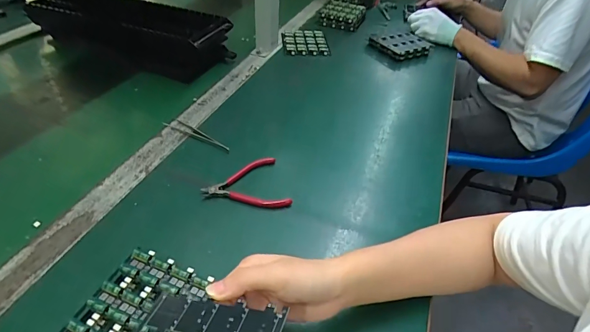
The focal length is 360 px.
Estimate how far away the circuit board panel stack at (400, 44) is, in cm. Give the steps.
Opposite edges: (369, 44), (431, 44)
True span across the view ~ 15.0 cm
Apparent span = 431 - 369 = 62 px
Depth = focal length * true span / apparent span = 360 * 15.0 / 62 = 87.1 cm
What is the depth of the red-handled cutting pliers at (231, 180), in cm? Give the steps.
Opposite edges: (205, 197), (289, 198)
True span across the view ~ 11.5 cm
Apparent span = sqrt((289 - 205)**2 + (198 - 197)**2) = 84 px
Depth = focal length * true span / apparent span = 360 * 11.5 / 84 = 49.3 cm
